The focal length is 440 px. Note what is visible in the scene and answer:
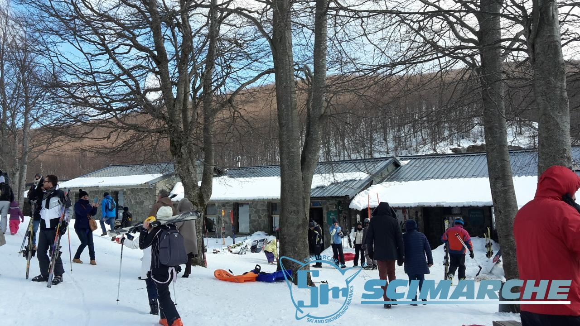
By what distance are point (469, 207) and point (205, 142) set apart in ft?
38.0

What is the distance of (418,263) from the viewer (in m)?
7.37

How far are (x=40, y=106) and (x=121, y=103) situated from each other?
1827 mm

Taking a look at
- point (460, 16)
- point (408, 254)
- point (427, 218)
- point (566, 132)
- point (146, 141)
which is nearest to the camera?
point (566, 132)

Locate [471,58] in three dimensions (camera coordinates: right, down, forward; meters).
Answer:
(2.48, -1.44, 6.02)

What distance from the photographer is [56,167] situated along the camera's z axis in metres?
67.4

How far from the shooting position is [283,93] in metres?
8.20

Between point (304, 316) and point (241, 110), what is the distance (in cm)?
826

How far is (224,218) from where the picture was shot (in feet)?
74.4

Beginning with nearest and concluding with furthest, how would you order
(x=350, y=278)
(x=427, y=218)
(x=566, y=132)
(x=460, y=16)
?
(x=566, y=132), (x=460, y=16), (x=350, y=278), (x=427, y=218)

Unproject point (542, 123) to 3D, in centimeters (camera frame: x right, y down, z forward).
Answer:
(272, -42, 474)

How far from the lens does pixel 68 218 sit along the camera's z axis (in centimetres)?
729

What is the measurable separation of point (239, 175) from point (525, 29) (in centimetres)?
2224

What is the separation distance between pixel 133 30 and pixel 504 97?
7.61 metres

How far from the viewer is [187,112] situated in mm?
11180

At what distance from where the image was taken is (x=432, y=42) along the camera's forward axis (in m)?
5.54

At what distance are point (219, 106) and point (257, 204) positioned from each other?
11.2 meters

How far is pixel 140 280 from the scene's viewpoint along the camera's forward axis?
8.02 m

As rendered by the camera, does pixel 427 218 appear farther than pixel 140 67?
Yes

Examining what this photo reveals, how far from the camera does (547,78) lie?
473cm

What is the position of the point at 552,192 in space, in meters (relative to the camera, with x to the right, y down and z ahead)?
(1.82, 0.21, 3.05)

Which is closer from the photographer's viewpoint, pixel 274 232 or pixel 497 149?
pixel 497 149

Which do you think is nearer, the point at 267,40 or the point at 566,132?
the point at 566,132
